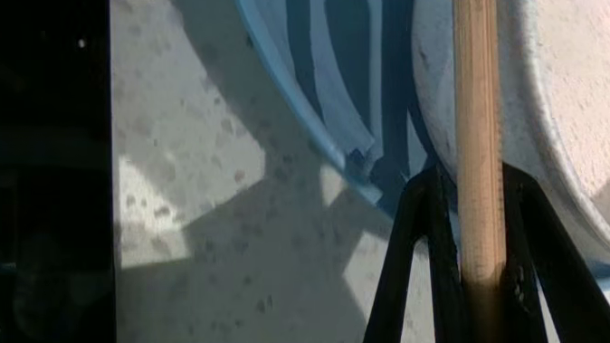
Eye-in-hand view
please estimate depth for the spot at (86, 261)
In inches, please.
Depth: 5 in.
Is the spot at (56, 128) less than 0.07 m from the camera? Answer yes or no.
no
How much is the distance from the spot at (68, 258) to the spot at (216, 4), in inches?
~3 in
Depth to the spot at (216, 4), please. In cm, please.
Close to 15 cm.
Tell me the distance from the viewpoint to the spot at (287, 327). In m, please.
I'd estimate 0.15 m.
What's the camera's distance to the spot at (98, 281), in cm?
I'd estimate 13 cm.
